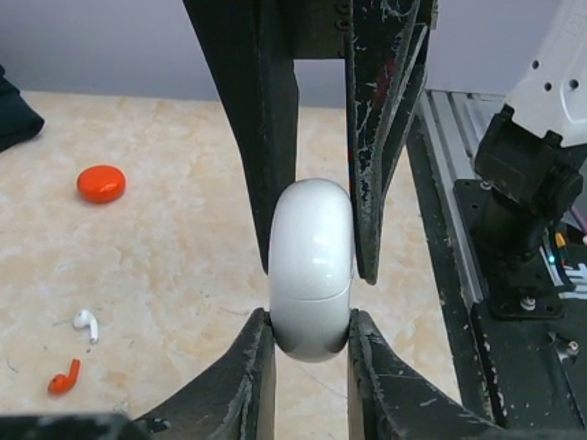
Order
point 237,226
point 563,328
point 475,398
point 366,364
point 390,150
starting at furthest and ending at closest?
point 237,226 → point 563,328 → point 475,398 → point 390,150 → point 366,364

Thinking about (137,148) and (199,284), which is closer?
(199,284)

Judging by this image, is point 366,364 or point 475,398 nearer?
point 366,364

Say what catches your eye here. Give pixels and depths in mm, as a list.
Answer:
- orange-red earbud (66, 377): 407 mm
- orange round case (103, 185): 564 mm
- white earbud (84, 321): 448 mm

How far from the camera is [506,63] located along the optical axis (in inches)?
29.64

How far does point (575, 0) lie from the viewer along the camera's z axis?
1.281 feet

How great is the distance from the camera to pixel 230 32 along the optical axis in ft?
0.423

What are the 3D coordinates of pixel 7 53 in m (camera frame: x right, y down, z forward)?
(-0.387, -0.224, 0.747)

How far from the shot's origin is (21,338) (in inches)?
17.38

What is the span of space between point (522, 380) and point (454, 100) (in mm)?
454

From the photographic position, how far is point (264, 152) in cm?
14.2

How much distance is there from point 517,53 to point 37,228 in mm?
646

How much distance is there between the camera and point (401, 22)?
12.2 centimetres

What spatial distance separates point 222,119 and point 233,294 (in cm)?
29.3

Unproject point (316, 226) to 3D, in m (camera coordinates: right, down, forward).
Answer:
(0.006, 0.002, 0.126)

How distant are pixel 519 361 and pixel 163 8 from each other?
585 millimetres

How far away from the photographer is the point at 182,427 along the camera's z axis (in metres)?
0.074

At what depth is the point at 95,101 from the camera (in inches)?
28.18
